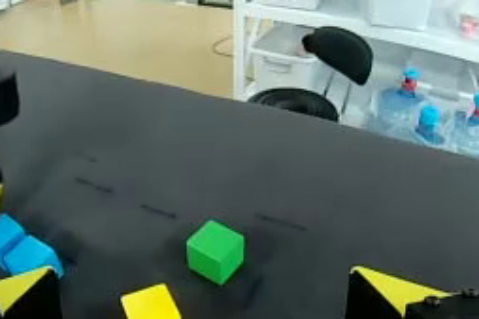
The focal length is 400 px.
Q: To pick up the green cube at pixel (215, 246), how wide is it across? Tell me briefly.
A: 39mm or so.
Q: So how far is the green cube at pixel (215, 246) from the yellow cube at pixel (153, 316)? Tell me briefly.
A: ~70mm
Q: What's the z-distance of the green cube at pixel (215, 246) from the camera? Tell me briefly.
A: Its depth is about 269mm.
